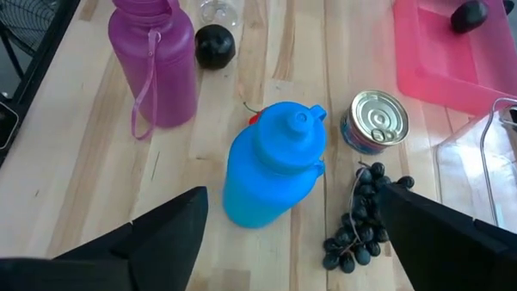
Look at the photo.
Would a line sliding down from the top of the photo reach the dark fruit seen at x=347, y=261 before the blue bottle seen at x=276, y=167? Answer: no
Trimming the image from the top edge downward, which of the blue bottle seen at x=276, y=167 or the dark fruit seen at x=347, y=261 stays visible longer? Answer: the dark fruit
